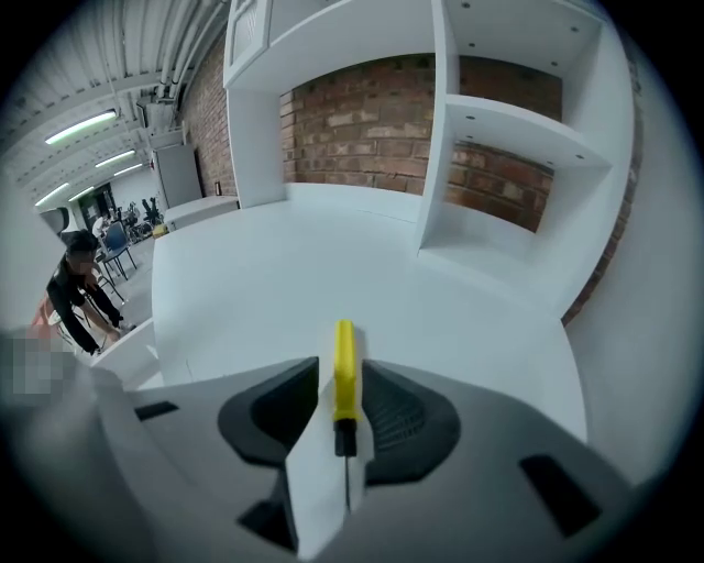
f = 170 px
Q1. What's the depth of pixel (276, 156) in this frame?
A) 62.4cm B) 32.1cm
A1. A

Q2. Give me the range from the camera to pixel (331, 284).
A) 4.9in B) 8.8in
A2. B

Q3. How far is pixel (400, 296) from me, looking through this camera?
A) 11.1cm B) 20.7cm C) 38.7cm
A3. B

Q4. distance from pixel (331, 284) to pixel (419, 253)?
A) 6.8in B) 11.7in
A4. A

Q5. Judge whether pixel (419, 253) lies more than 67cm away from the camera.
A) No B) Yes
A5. A

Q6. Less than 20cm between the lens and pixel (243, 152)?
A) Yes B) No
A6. B

